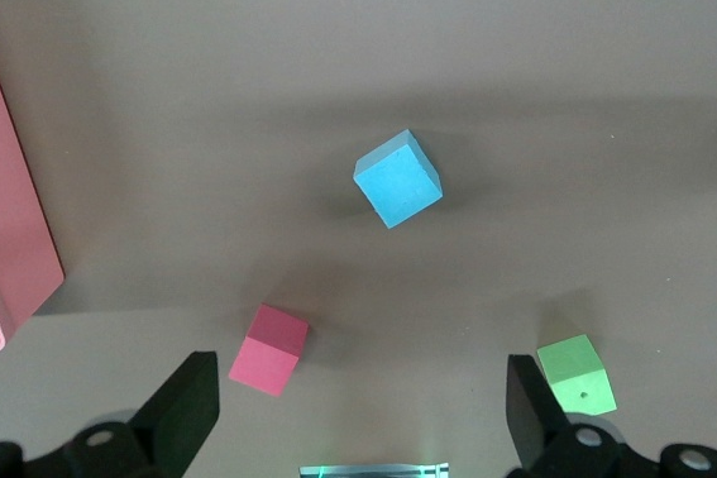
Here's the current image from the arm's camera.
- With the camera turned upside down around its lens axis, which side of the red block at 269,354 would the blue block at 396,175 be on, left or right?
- Left.
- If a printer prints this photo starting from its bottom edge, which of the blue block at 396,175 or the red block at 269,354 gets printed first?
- The red block.
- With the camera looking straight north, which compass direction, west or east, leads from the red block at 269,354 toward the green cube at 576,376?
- East.
